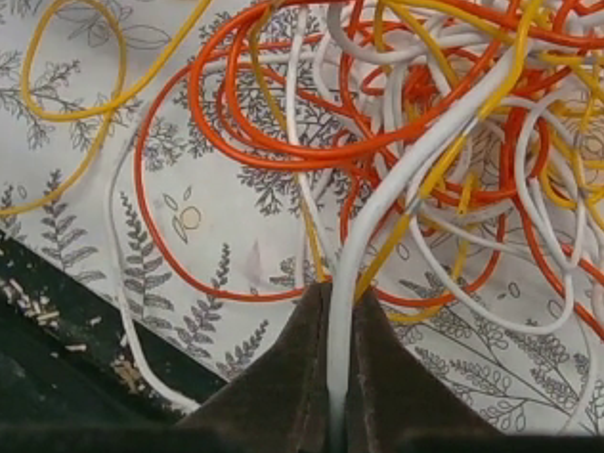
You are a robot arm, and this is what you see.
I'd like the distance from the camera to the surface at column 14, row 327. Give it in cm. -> Looking through the camera, the surface at column 14, row 327 is about 27.4 centimeters away.
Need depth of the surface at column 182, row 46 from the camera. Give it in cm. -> The camera is separated from the surface at column 182, row 46 by 25.9 centimeters.
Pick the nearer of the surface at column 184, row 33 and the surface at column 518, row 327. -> Weighing the surface at column 184, row 33 against the surface at column 518, row 327 for camera distance, the nearer is the surface at column 518, row 327.
